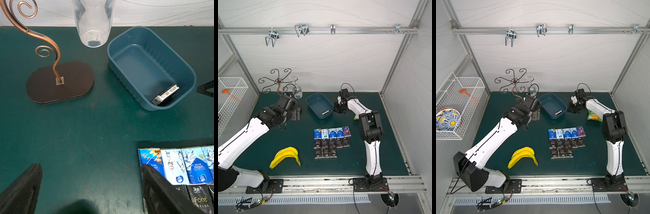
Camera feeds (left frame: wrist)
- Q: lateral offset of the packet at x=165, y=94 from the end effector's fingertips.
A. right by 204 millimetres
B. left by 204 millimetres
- A.
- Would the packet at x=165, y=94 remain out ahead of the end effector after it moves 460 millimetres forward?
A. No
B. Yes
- A.
